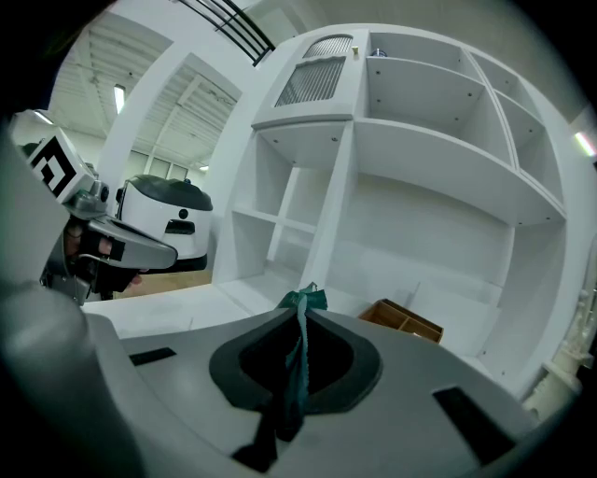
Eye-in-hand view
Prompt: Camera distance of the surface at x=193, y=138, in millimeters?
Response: 2402

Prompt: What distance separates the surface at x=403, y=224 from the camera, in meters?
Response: 0.418

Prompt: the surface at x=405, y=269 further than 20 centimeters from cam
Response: Yes

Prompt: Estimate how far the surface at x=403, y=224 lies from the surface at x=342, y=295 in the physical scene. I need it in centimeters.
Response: 32.4

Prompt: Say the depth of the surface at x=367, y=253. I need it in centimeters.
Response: 46.9

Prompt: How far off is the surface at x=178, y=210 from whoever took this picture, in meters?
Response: 0.575

